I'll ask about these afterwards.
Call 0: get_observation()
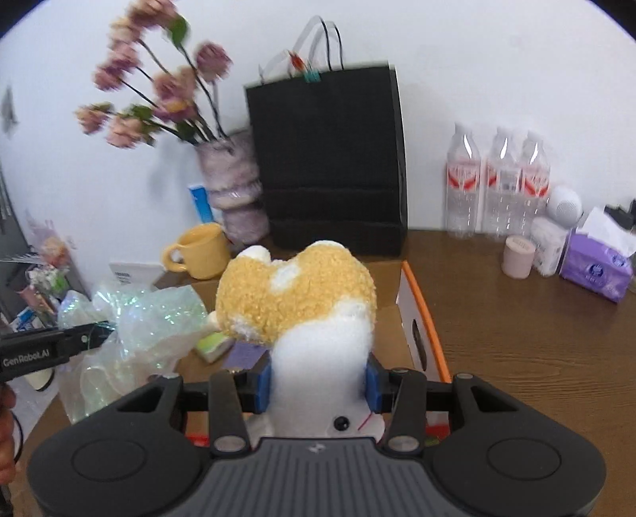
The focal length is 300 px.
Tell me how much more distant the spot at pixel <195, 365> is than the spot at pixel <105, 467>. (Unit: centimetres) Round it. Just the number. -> 33
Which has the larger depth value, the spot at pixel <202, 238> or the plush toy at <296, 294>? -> spot at pixel <202, 238>
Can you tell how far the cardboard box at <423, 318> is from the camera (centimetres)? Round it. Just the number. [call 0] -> 28
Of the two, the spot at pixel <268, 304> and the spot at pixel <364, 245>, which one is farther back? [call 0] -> spot at pixel <364, 245>
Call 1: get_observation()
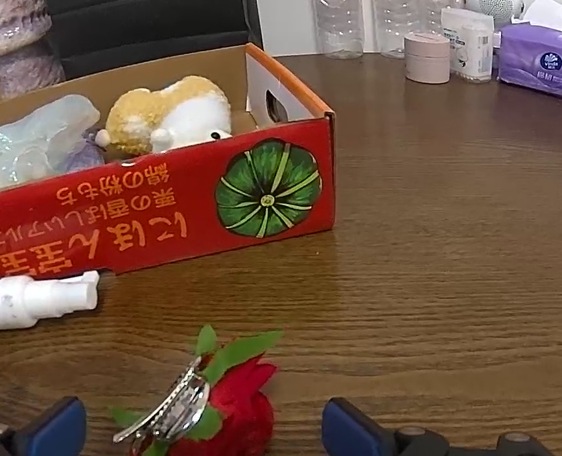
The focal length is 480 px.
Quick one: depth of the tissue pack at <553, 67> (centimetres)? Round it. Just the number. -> 48
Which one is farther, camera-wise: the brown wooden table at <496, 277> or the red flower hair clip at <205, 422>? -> brown wooden table
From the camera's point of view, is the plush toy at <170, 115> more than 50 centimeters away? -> no
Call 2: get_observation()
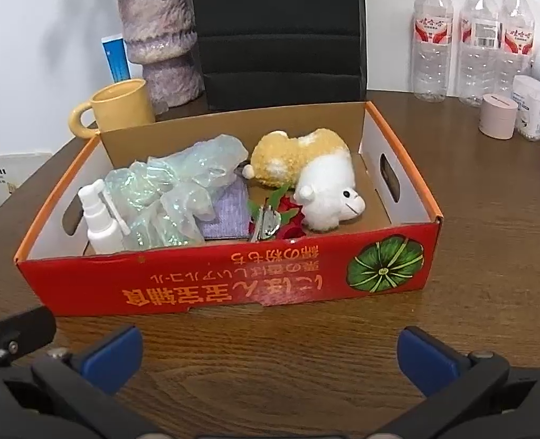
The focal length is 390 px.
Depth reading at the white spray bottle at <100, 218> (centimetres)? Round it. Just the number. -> 30
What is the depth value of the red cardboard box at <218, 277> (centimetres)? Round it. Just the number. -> 28
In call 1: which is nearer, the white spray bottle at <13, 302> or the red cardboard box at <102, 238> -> white spray bottle
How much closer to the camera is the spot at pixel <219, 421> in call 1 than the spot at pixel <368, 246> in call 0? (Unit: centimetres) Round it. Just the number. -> 38
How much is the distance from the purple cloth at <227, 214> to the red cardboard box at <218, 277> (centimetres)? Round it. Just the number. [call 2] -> 11
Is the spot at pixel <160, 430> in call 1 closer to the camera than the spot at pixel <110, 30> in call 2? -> yes
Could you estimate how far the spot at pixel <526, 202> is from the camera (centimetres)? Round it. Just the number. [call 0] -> 43
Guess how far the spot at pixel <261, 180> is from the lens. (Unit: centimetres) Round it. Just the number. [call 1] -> 26
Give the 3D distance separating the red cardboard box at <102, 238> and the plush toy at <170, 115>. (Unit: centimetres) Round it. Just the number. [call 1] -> 14
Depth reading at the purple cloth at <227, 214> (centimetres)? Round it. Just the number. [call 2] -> 37
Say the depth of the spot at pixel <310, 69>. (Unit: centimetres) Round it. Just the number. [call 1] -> 60
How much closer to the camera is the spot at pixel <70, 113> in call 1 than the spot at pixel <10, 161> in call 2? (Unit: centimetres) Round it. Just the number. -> 72
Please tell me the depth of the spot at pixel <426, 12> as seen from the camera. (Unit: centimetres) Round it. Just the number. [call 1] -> 59
